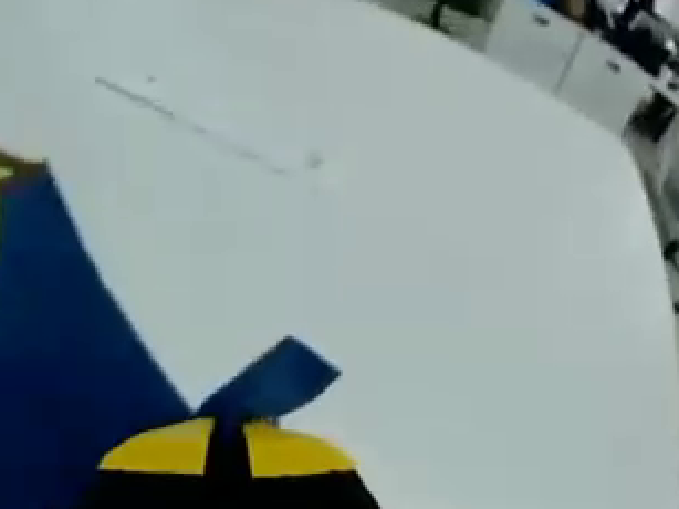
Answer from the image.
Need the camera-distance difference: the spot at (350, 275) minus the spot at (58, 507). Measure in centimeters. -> 17.4 cm
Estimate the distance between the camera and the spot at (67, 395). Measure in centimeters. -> 22.4 cm
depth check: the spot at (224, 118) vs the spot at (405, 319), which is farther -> the spot at (224, 118)
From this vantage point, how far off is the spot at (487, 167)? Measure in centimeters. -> 54.1 cm
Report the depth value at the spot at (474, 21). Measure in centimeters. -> 272.3 cm
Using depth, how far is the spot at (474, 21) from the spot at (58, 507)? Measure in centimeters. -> 319.7 cm
